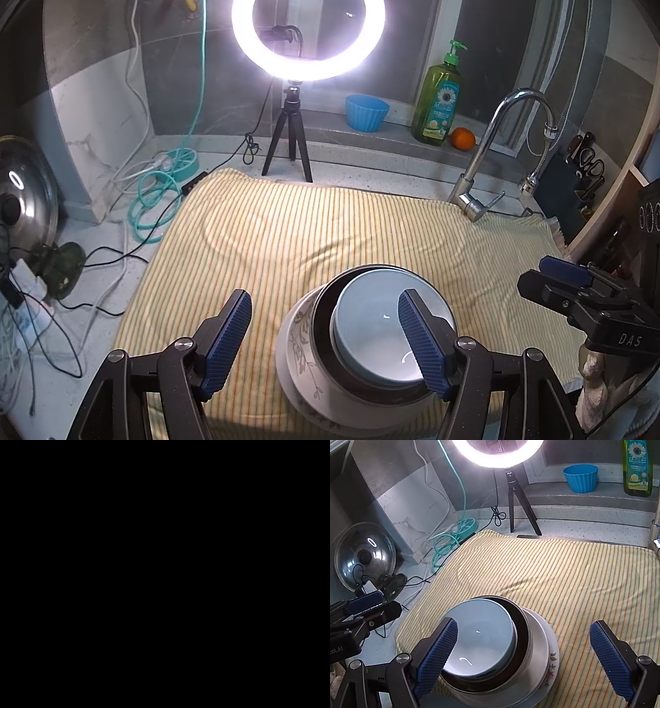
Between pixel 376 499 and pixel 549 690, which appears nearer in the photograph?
pixel 549 690

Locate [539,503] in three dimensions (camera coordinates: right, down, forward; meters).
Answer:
(0.144, -0.235, 0.572)

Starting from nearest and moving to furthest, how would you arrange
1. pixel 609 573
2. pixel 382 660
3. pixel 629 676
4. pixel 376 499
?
pixel 629 676 → pixel 609 573 → pixel 382 660 → pixel 376 499

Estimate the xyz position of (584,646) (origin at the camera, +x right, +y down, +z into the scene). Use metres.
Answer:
(0.141, 0.119, 0.256)

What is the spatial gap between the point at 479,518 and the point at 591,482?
1.579ft

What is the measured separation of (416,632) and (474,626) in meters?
0.283

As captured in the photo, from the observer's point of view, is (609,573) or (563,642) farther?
(609,573)

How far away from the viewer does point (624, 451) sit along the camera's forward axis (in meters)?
0.308

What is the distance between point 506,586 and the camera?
16.02 inches

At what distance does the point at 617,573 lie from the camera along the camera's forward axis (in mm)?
312

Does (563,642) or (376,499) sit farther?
(376,499)

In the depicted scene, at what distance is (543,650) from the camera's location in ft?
0.773

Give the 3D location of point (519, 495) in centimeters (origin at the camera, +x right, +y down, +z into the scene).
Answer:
(6.4, -22.2, 48.6)

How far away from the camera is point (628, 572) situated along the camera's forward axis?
0.299 m

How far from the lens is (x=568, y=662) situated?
24.9cm

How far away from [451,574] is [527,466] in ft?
1.556

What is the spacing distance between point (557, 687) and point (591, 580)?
0.698ft

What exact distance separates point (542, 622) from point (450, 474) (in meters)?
0.682

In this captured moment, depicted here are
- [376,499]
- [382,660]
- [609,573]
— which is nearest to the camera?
[609,573]

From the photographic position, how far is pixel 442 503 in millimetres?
775

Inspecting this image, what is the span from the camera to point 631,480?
0.346 metres

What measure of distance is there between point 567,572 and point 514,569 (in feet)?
0.409

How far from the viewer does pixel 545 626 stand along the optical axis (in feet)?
0.915
